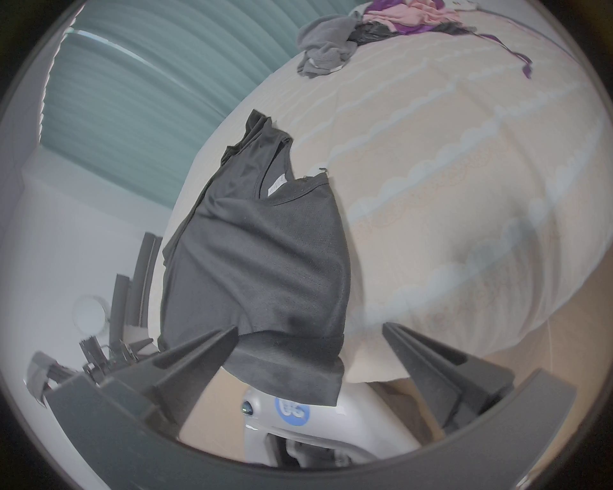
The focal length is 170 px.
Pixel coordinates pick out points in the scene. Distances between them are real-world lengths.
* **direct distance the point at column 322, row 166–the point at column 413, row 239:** 12.1 cm.
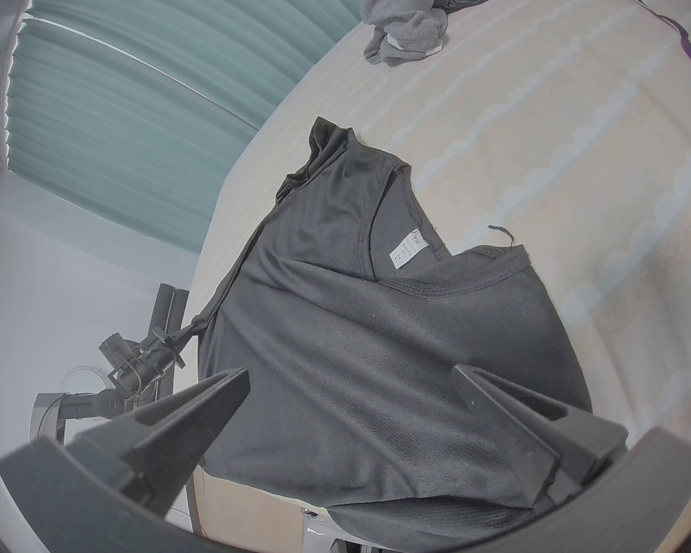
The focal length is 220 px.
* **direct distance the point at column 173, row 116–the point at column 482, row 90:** 186.7 cm.
